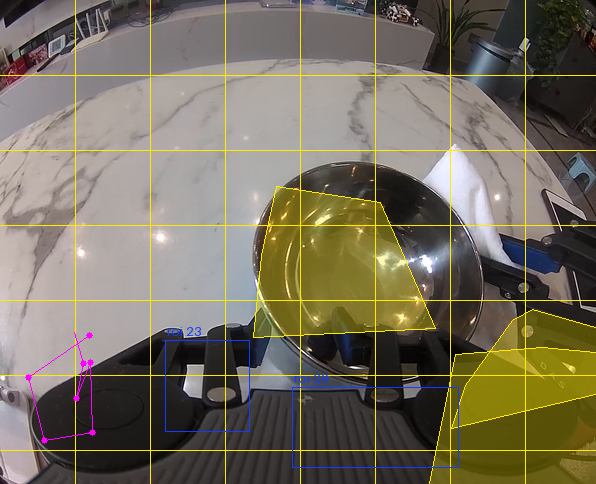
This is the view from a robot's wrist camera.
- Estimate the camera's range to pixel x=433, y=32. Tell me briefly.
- From where the picture was taken, pixel x=433, y=32 is about 119.9 cm away.
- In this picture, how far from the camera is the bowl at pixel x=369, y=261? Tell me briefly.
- The distance between the lens and the bowl at pixel x=369, y=261 is 17.6 cm.
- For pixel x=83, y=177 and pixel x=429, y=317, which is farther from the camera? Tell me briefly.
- Checking pixel x=83, y=177 against pixel x=429, y=317, the farther from the camera turns out to be pixel x=83, y=177.
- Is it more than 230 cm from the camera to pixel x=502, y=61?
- No
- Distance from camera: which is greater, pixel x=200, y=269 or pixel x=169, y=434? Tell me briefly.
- As for pixel x=200, y=269 and pixel x=169, y=434, the farther away is pixel x=200, y=269.
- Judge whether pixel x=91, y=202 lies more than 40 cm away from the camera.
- No
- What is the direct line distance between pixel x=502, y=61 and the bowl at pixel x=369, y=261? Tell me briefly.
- The real-world distance between pixel x=502, y=61 and the bowl at pixel x=369, y=261 is approximately 181.9 cm.
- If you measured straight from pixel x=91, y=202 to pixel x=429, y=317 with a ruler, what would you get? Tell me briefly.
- As the crow flies, pixel x=91, y=202 to pixel x=429, y=317 is 30.9 cm.
